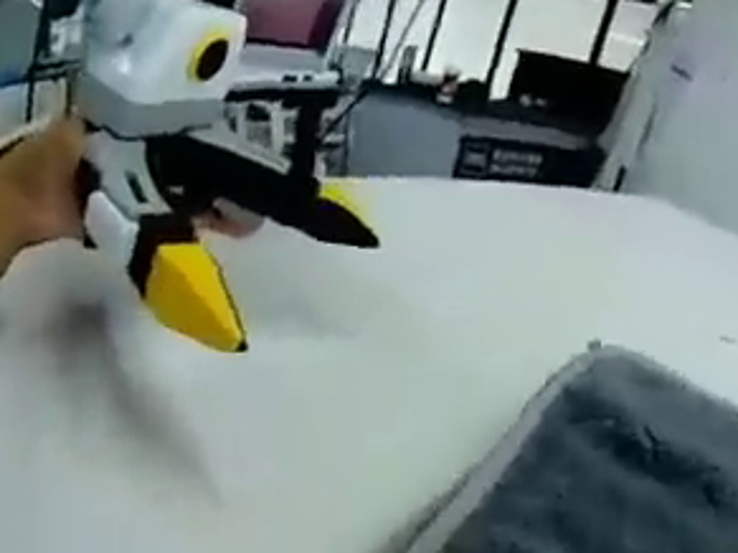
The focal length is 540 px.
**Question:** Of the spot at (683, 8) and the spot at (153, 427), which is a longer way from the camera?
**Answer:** The spot at (683, 8)

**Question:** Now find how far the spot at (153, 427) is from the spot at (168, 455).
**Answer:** Approximately 2 cm

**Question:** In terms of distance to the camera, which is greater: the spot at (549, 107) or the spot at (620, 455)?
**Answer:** The spot at (549, 107)

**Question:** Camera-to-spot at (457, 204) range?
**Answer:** Approximately 66 cm

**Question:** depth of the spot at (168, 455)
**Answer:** Approximately 22 cm

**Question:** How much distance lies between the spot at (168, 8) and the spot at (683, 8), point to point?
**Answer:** Approximately 286 cm

